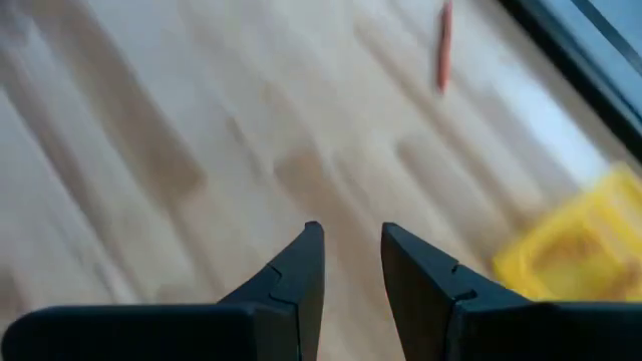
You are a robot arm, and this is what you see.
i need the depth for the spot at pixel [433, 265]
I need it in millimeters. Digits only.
74

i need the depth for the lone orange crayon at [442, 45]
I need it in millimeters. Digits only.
300

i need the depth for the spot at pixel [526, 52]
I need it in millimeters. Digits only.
308

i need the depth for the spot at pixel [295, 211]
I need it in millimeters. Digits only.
254

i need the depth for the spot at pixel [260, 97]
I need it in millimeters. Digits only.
271

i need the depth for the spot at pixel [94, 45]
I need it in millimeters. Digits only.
265

